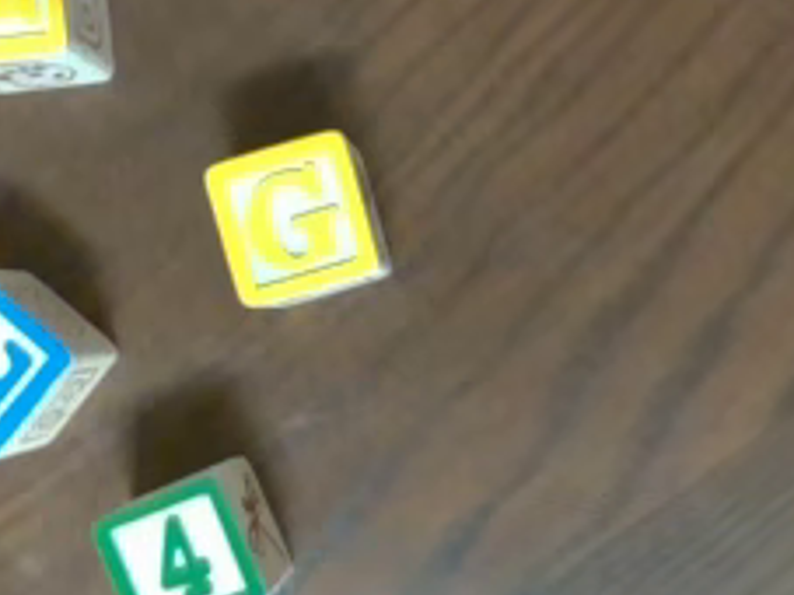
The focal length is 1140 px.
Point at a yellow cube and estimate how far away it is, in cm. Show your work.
Location: (292, 201)
Edges: (275, 149), (320, 296)
Size in pixels = √((320 − 275)² + (296 − 149)²) = 154 px
True size ≈ 3.2 cm
Depth = focal length × true size / size in pixels = 1140 × 3.2 / 154 = 23.7 cm
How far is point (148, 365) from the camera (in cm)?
26.9
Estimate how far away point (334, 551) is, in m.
0.27
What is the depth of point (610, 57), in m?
0.26
